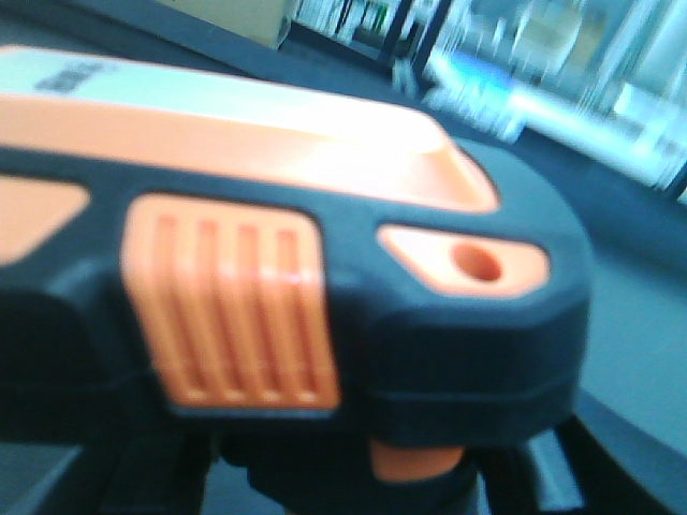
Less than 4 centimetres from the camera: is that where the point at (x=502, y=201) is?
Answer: no
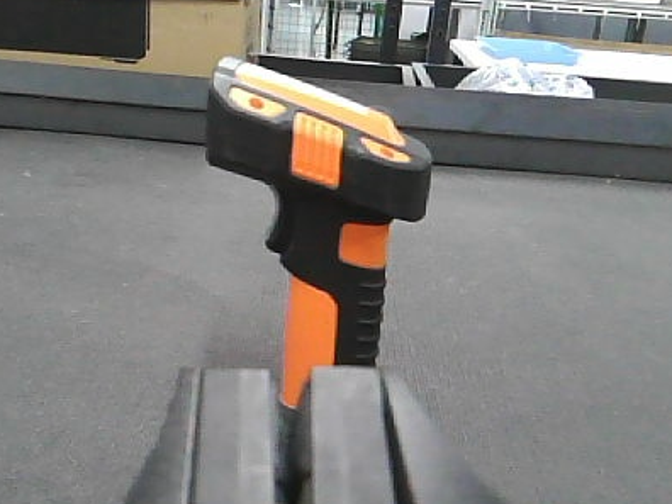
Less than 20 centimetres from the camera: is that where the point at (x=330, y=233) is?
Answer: no
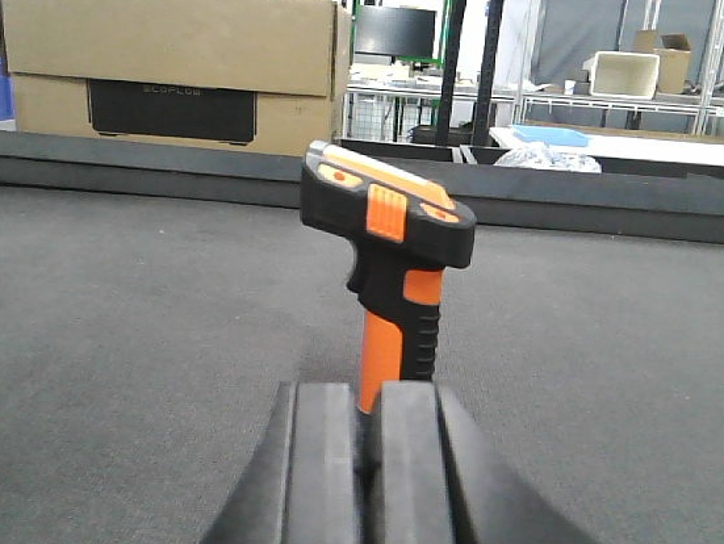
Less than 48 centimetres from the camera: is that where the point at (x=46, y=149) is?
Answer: no
